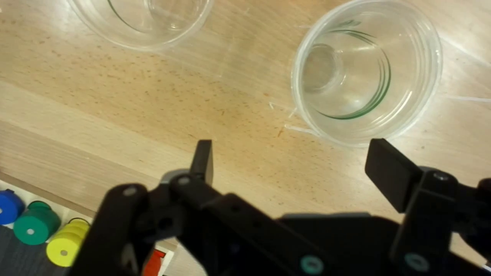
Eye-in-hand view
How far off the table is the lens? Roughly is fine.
0.30m
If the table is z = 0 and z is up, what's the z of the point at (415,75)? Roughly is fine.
0.10m
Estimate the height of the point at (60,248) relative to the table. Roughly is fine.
0.05m
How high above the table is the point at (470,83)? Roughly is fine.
0.00m
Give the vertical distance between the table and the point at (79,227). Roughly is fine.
0.02m
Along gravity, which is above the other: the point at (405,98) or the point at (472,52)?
the point at (405,98)
